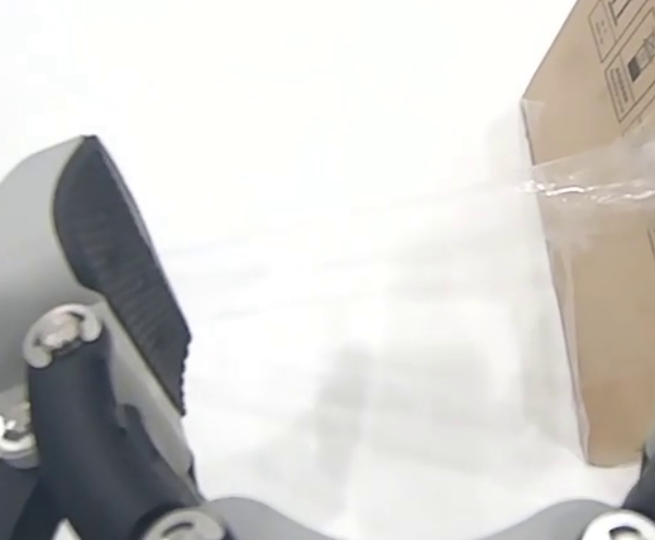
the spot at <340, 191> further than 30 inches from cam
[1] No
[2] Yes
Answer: [1] No
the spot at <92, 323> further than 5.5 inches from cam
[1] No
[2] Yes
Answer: [1] No
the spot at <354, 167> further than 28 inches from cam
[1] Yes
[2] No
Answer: [2] No
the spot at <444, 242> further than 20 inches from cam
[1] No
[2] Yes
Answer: [1] No
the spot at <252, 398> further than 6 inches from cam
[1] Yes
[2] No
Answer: [1] Yes
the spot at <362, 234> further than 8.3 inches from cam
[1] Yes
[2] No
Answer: [1] Yes
